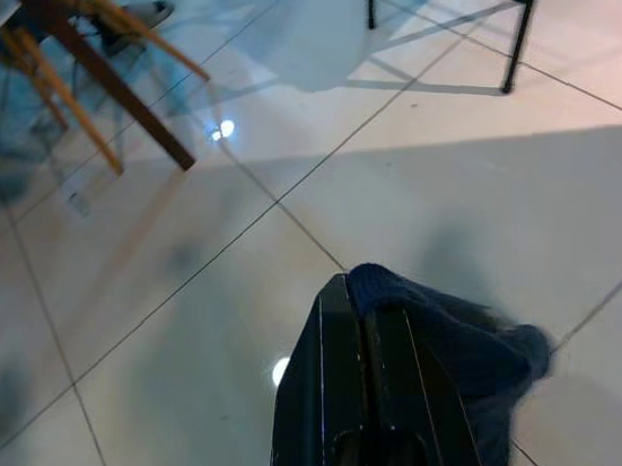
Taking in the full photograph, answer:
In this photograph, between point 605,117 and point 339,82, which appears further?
point 339,82

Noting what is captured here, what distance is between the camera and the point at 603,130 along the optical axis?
32.02 inches

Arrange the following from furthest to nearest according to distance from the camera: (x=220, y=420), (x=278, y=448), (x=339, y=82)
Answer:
(x=339, y=82), (x=220, y=420), (x=278, y=448)

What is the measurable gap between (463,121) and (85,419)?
93.8 cm

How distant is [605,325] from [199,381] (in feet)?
2.215

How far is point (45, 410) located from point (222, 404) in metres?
0.392

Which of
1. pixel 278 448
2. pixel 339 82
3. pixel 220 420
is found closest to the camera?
pixel 278 448

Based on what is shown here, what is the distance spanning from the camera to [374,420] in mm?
70

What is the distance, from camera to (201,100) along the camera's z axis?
3.929ft

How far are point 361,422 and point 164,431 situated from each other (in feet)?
2.855

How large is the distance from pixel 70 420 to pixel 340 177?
0.711 meters

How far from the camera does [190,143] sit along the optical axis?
1.135 meters

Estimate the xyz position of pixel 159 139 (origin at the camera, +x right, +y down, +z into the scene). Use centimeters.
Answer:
(-33.4, -20.7, 101.5)

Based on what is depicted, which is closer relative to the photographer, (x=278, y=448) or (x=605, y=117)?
(x=278, y=448)

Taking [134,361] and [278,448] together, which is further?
[134,361]

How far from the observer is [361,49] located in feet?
3.606

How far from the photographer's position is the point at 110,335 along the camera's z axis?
0.950 m

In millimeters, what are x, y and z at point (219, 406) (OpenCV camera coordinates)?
(-161, 307, 814)

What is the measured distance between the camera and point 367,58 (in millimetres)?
1078

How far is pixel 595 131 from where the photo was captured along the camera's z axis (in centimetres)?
81.8

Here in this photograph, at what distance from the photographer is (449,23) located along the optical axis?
3.437 feet

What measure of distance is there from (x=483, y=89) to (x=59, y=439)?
1083 mm

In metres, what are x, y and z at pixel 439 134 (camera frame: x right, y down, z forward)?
(0.258, -0.197, 0.915)
